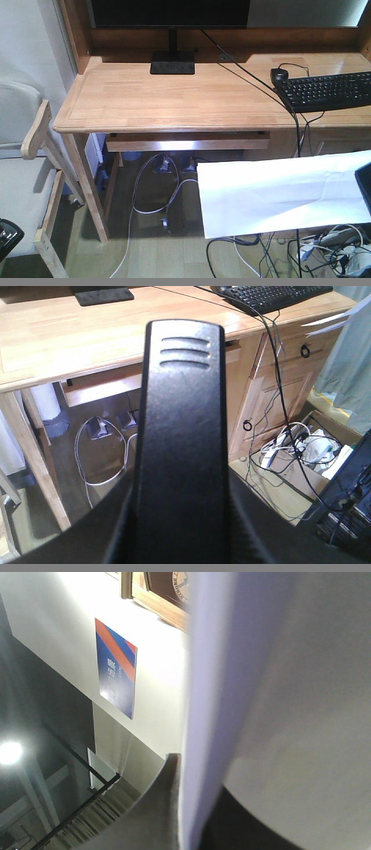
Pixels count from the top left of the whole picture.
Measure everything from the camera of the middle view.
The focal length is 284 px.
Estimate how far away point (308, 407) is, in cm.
150.4
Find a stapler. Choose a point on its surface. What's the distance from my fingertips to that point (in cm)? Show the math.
Where the fingertips would meet: at (179, 484), depth ≈ 12.0 cm
Stapler: at (182, 419), depth ≈ 10.0 cm
Ahead = object depth - fingertip depth = 10.0 - 12.0 = -2.0 cm
Right of the fingertips ≈ 0.1 cm
Down from the fingertips ≈ -2.8 cm
Total distance = √(ahead² + right² + down²) = √((-2.0)² + 0.1² + (-2.8)²) = 3.4 cm
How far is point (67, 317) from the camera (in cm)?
79.8
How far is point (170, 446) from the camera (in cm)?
9.7
